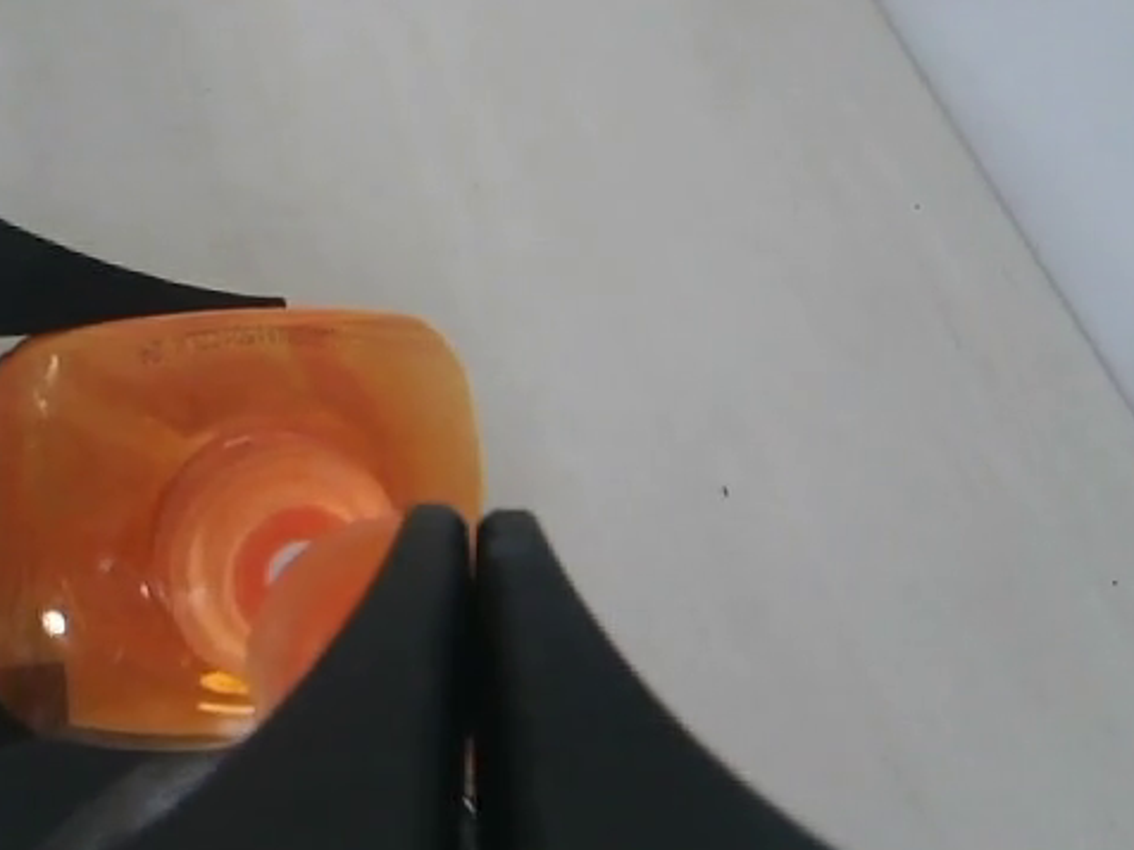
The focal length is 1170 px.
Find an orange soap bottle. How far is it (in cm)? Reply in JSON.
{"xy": [194, 482], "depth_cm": 22.3}
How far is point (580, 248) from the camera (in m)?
0.48
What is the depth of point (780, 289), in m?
0.48
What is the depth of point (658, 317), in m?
0.47
